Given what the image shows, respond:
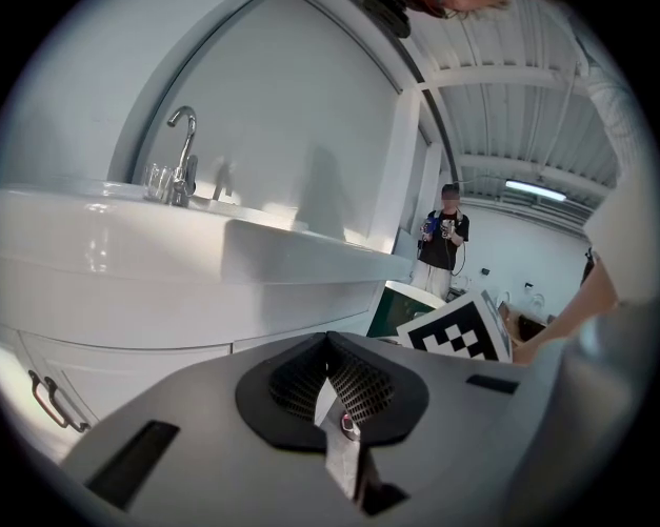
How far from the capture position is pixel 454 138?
155.9 centimetres

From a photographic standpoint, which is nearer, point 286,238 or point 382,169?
point 286,238

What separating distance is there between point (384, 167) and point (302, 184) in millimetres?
870

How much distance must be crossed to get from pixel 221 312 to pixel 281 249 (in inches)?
3.52

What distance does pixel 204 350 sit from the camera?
0.436 feet

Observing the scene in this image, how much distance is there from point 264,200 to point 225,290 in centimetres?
66.1

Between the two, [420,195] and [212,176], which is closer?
[212,176]

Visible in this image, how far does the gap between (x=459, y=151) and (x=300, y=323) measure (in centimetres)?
325.6

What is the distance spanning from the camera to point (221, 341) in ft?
0.469

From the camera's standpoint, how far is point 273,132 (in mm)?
580

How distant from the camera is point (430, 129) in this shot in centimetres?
147.5

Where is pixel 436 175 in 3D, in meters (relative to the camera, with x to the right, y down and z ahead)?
(1.418, -1.168, 1.721)

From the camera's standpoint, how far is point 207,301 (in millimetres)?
121

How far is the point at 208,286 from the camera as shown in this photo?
11.8 centimetres

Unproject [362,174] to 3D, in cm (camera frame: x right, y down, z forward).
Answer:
(24.1, -65.6, 106.0)

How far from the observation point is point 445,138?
162.5 centimetres

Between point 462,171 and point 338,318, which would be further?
point 462,171
